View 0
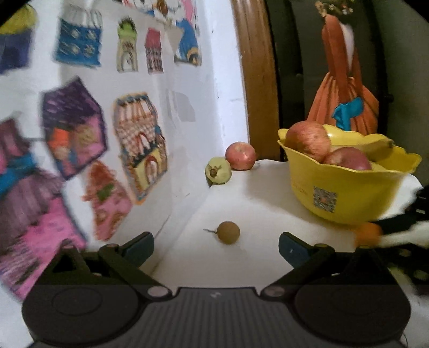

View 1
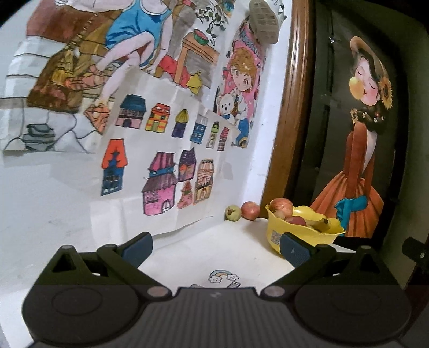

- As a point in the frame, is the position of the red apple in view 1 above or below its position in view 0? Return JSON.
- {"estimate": "below"}
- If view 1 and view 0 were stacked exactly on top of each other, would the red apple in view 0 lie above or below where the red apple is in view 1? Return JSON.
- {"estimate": "above"}
